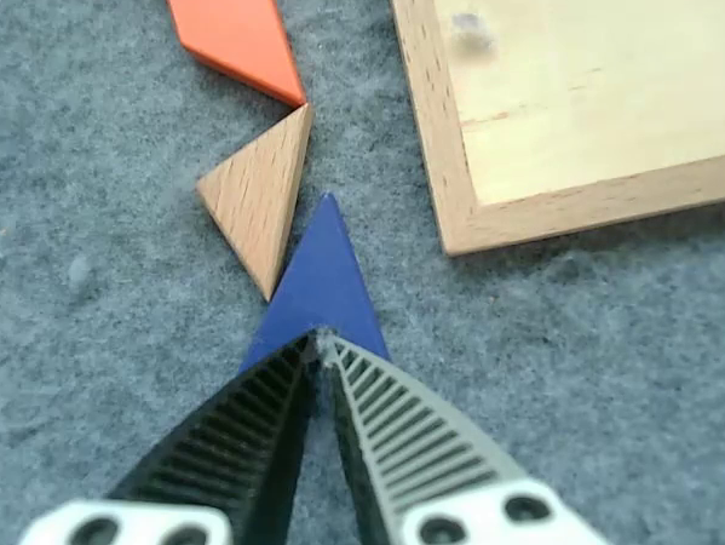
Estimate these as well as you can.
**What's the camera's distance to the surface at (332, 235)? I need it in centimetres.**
13.0 centimetres

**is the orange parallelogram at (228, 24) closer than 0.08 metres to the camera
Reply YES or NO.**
NO

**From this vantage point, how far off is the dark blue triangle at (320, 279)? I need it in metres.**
0.128 metres

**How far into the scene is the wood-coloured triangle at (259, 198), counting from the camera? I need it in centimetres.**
13.0 centimetres

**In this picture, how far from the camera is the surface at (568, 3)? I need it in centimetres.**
13.1 centimetres

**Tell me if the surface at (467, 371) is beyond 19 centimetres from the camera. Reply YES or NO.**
NO

